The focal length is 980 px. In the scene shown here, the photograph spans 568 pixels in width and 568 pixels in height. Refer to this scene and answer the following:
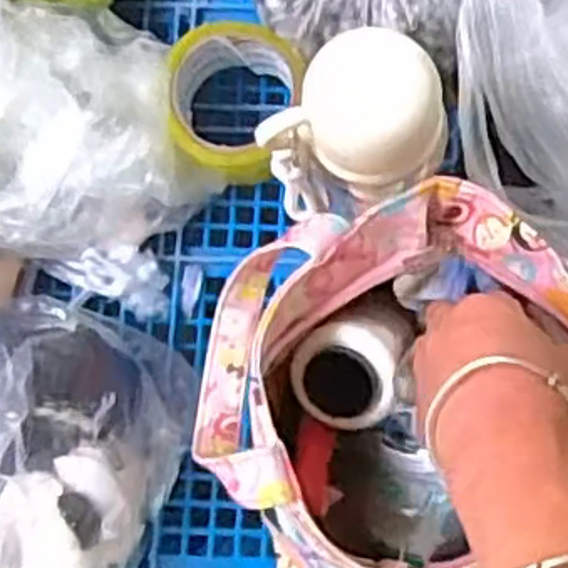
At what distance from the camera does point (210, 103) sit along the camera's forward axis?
27.26 inches

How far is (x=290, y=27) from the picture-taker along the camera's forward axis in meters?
0.61

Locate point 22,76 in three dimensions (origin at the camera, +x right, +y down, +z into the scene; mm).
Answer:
(-157, -126, 591)

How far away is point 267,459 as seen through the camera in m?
0.44

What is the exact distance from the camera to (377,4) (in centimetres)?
58.6

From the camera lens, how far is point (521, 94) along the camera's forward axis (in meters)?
0.51

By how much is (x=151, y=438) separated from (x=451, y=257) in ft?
0.82

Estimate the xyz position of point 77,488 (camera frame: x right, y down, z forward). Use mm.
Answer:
(-119, 117, 590)

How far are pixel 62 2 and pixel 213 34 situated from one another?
104 millimetres

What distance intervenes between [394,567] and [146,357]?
269mm

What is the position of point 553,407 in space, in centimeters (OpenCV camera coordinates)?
(10.9, 5.0, 39.5)

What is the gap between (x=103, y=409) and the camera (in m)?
0.59

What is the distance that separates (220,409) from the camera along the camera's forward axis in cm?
56.6

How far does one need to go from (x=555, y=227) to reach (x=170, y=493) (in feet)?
0.97

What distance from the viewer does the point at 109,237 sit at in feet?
2.10

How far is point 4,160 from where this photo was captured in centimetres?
61.4
